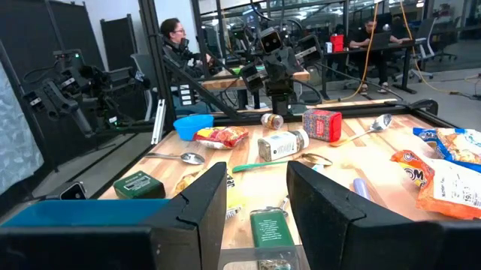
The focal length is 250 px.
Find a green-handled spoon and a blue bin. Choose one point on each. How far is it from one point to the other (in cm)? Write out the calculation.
Green-handled spoon: at (311, 157), depth ≈ 48.8 cm
Blue bin: at (203, 121), depth ≈ 75.2 cm
Offset across the image ≈ 26.9 cm
Depth offset = 75.2 - 48.8 = 26.4 cm
Distance = sqrt(offset across the image^2 + depth offset^2) = sqrt(26.9^2 + 26.4^2) = 37.7 cm
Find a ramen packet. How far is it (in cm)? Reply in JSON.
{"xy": [449, 191], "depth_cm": 29.3}
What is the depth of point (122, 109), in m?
1.097
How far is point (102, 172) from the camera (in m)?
2.399
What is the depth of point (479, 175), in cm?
31.1
